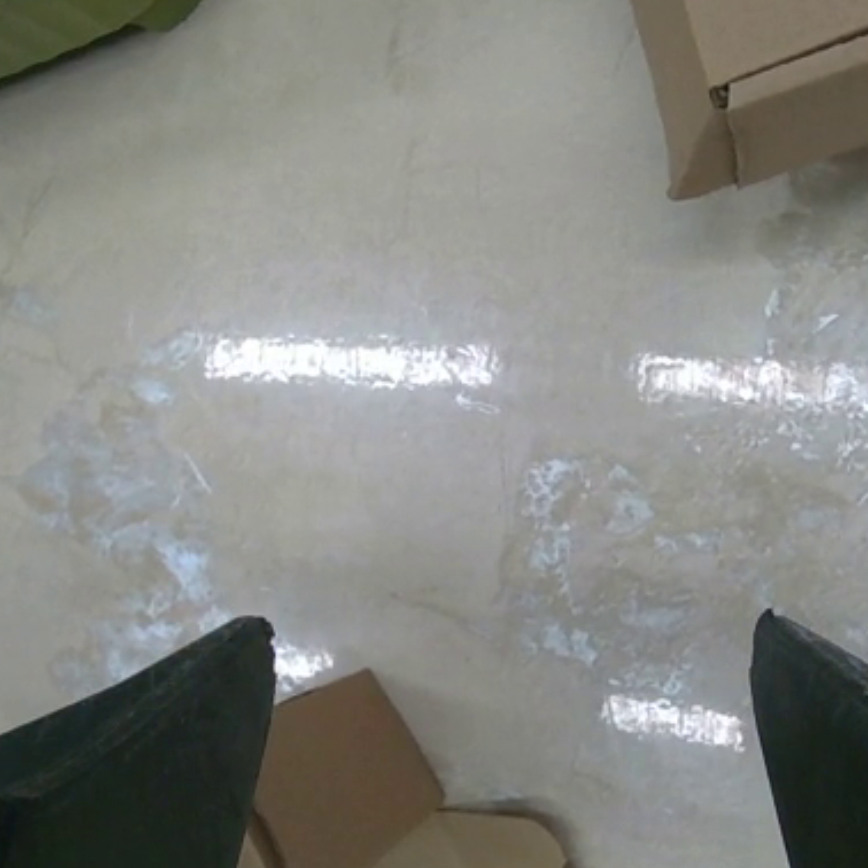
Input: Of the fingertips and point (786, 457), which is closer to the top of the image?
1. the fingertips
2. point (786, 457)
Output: 2
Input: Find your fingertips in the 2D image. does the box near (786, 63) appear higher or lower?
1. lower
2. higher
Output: 2
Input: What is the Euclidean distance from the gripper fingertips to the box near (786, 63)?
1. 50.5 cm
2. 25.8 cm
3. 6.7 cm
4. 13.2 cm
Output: 4
